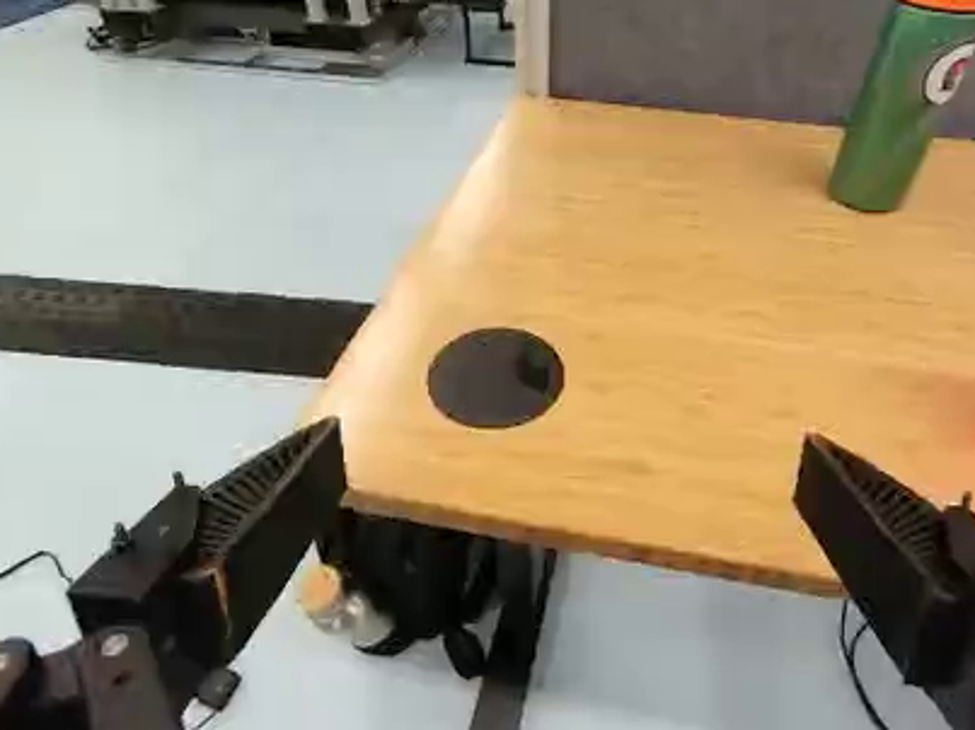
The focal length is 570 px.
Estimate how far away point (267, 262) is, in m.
1.636
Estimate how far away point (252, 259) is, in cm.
164.2
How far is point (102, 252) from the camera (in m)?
1.643
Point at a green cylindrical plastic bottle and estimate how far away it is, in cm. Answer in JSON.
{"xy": [942, 8], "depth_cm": 45.3}
